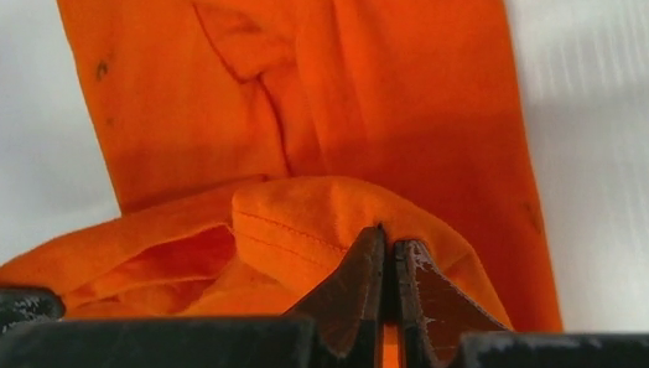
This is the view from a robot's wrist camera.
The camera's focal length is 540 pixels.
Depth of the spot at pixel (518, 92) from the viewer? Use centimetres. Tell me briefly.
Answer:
From where the picture was taken, the spot at pixel (518, 92) is about 19.1 cm away.
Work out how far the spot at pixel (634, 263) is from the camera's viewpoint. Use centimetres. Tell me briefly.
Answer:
Seen from the camera, the spot at pixel (634, 263) lies at a depth of 18.7 cm.
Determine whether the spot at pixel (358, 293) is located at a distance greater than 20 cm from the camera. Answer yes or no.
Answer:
no
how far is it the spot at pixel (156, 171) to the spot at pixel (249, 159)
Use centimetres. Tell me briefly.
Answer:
The distance from the spot at pixel (156, 171) to the spot at pixel (249, 159) is 6.1 cm.
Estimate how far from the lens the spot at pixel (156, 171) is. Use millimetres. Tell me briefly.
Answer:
Looking through the camera, the spot at pixel (156, 171) is about 288 mm away.
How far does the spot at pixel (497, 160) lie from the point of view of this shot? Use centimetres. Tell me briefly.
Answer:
The distance from the camera to the spot at pixel (497, 160) is 20.0 cm.
